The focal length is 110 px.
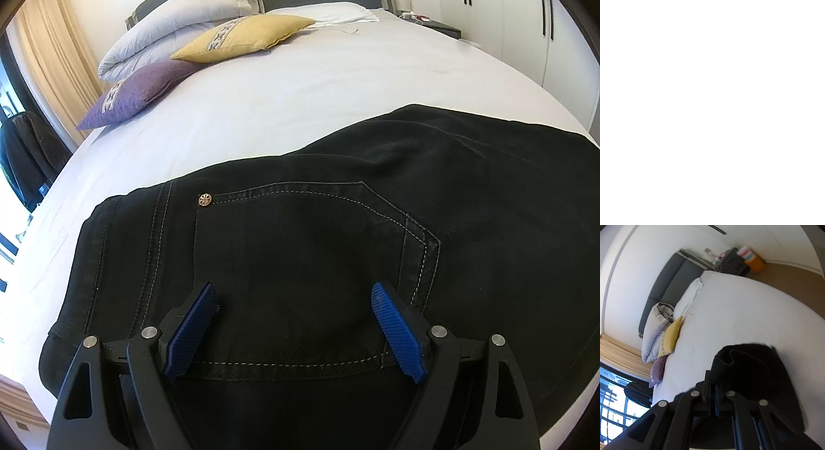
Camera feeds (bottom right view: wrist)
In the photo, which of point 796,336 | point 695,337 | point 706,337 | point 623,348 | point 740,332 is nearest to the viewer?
point 796,336

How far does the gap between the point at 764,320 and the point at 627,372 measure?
2.879m

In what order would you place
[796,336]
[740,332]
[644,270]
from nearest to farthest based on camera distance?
1. [796,336]
2. [740,332]
3. [644,270]

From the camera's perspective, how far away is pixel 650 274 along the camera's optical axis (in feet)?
5.052

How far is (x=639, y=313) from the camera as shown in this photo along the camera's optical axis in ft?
6.287

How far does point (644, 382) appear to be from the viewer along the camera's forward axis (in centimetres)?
204.3

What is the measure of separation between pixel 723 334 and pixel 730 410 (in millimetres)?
349

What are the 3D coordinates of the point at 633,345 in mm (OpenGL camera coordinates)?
(-2138, -186, -2318)

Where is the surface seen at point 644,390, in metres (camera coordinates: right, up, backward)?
(-1.401, -1.069, -1.661)

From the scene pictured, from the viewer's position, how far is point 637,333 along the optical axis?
7.112ft

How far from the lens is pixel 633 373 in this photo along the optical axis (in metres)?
1.977

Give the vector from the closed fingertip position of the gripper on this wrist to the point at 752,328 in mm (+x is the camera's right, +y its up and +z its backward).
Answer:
(116, 74, -169)

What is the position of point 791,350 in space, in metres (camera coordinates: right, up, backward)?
(0.162, -0.025, -0.174)

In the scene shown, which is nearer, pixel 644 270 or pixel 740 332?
pixel 740 332

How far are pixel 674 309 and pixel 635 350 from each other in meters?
1.783

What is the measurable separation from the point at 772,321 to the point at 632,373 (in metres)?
2.876

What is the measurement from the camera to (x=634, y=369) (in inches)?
80.98

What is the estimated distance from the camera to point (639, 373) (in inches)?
82.02

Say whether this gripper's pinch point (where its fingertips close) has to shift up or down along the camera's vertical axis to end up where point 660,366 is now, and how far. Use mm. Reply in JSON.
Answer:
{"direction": "down", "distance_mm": 277}

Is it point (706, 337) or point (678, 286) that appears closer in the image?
point (706, 337)

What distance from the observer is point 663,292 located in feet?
5.613

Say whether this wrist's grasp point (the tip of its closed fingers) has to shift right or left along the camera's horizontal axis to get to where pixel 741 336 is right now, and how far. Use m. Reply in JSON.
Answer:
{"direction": "right", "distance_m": 0.090}

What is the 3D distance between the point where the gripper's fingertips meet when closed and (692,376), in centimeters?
38.6

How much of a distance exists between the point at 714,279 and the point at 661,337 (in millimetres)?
1149

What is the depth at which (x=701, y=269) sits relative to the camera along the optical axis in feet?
5.122

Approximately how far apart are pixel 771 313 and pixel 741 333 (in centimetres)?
11.1

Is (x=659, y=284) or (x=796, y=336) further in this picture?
(x=659, y=284)
